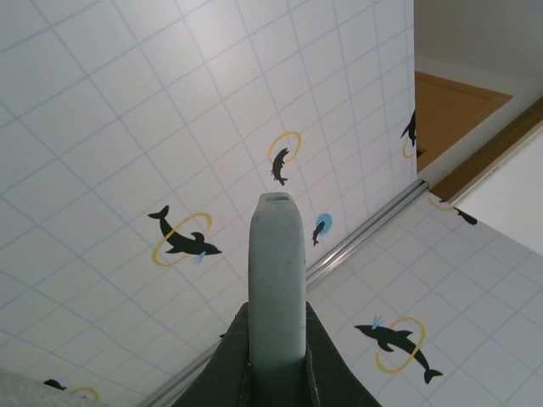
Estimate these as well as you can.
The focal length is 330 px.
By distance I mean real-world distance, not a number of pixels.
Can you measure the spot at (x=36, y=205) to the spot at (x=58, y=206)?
Roughly 26 millimetres in a straight line.
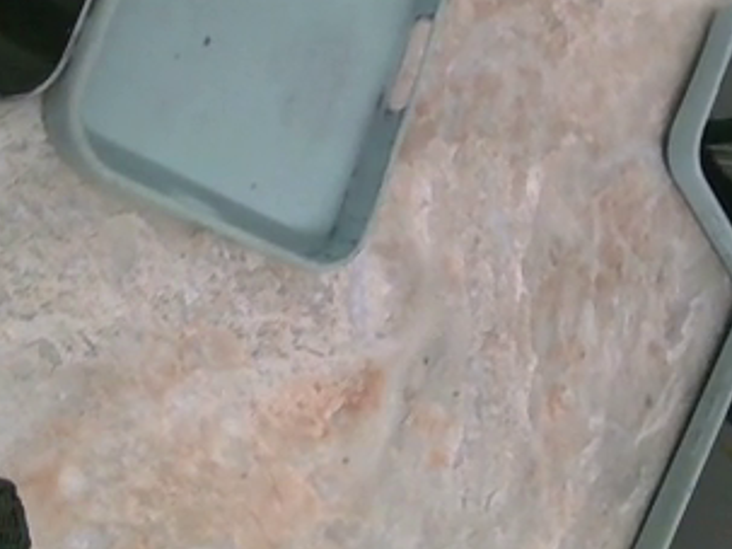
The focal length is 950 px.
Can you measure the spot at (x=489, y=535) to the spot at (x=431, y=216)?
Roughly 92 millimetres in a straight line.
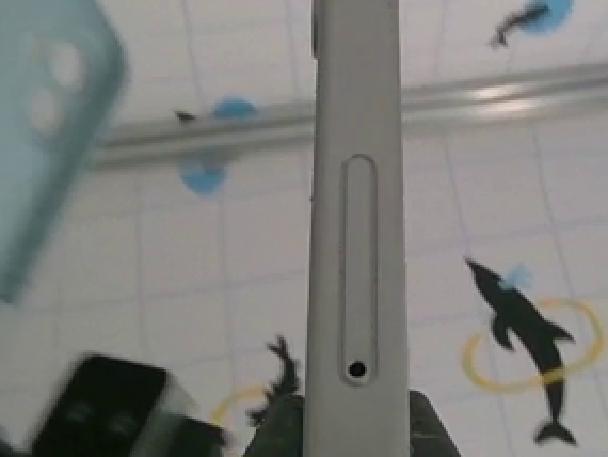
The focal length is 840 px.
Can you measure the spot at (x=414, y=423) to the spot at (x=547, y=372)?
Roughly 738 millimetres in a straight line.
